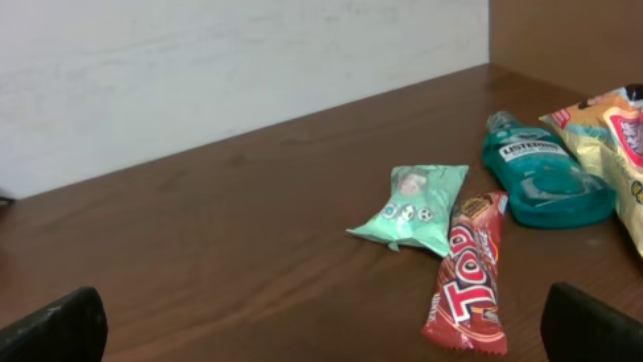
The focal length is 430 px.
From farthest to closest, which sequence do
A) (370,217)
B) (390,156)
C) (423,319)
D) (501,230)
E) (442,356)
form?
(390,156) → (370,217) → (501,230) → (423,319) → (442,356)

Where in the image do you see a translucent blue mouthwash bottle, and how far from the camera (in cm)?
[539, 173], 36.8 cm

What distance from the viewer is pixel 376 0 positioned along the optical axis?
24.14 inches

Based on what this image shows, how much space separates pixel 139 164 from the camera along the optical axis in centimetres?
59.8

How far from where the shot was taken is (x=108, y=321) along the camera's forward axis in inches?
13.77

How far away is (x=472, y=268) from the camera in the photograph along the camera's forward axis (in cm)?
30.6

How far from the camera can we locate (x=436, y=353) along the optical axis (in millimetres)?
276

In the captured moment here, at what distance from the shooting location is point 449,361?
0.886 feet

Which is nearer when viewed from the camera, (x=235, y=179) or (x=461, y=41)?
(x=235, y=179)

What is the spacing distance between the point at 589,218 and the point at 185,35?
0.491 metres

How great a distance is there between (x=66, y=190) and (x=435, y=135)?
488mm

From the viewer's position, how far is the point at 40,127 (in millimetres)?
535

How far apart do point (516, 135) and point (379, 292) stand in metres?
0.219

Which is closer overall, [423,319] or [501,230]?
[423,319]

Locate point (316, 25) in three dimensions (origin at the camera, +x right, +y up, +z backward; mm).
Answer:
(-7, 219, -598)

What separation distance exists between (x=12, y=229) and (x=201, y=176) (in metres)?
0.228

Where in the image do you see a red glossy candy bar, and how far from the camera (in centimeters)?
(468, 275), 30.1 centimeters

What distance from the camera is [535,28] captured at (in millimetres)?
605

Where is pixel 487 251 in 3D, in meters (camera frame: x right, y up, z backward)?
(0.131, -0.055, -0.338)

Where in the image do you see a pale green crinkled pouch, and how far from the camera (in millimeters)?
(412,210), 356 millimeters
